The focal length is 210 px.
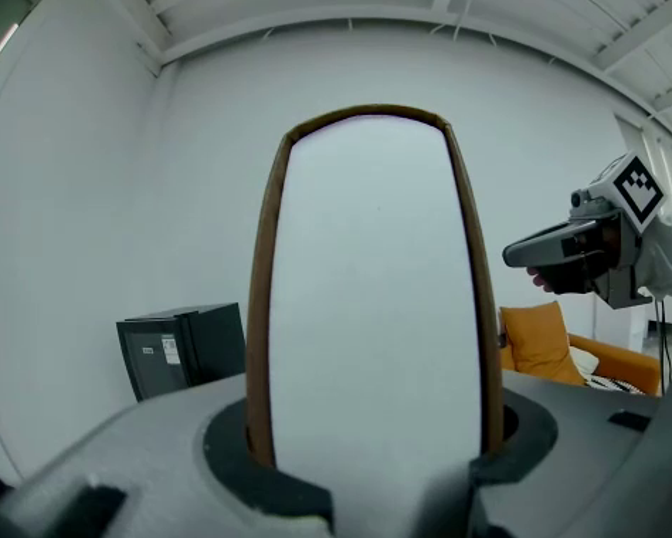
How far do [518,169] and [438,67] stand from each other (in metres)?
0.828

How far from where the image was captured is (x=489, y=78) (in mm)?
863

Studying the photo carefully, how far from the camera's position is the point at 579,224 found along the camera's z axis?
0.125 metres

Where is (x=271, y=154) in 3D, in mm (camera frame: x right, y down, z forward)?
(-350, -580, 1022)

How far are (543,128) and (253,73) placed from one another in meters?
1.952

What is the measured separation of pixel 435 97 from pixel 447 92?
94 millimetres

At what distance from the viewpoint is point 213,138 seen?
1.053 m

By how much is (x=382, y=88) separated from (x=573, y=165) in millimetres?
1420

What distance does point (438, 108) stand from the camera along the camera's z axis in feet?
3.019

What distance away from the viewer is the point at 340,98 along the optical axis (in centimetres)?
97.6

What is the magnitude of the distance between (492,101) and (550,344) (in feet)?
4.800

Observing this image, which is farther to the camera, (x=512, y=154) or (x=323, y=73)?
(x=323, y=73)

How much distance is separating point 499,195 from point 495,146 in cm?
30.7

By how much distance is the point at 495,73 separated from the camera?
2.794ft

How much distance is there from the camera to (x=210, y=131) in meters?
1.055

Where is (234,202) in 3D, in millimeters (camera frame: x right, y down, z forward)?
(-523, -328, 1045)

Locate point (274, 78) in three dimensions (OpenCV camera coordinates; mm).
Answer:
(-424, -1108, 1014)

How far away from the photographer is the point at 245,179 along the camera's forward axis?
3.404 ft

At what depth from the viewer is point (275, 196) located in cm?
8.1
